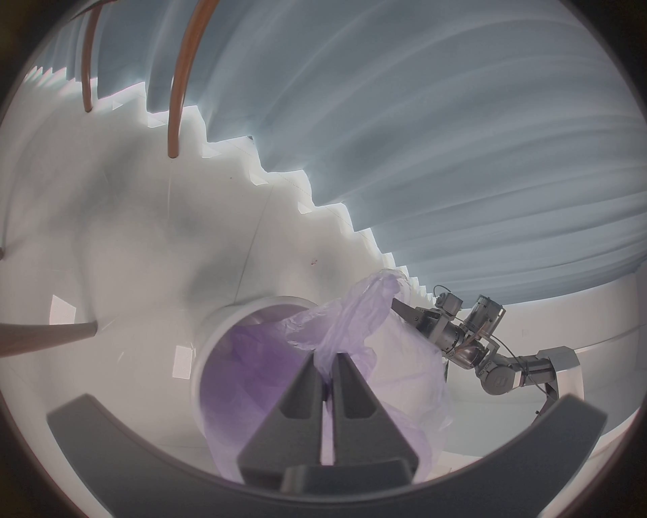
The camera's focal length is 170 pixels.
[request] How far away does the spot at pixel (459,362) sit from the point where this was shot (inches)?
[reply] 8.2 in
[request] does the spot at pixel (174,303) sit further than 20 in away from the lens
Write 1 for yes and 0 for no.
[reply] 0
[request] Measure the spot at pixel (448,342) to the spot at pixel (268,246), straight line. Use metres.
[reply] 0.451 m
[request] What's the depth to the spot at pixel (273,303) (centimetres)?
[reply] 19.9 cm
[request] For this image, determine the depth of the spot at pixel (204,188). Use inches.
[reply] 14.3 in
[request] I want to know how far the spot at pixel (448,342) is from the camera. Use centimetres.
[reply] 19.7 cm
